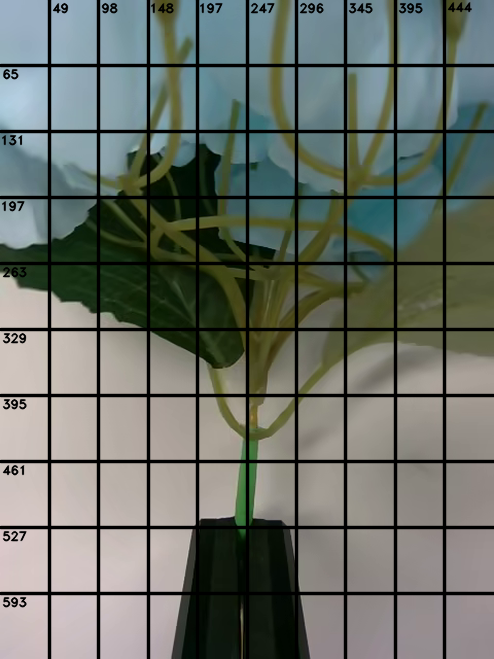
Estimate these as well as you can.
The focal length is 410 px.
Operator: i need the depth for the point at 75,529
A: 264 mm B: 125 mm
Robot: B
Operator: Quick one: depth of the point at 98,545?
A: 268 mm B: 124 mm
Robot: B
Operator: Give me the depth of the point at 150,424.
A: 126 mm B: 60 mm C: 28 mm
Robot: A
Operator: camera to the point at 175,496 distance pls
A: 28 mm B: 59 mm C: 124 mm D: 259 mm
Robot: C
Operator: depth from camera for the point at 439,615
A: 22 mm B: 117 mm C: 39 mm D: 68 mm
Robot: B
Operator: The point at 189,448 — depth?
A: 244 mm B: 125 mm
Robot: B
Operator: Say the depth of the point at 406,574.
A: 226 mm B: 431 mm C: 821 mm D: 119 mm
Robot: D
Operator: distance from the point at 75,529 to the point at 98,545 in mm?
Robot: 9 mm
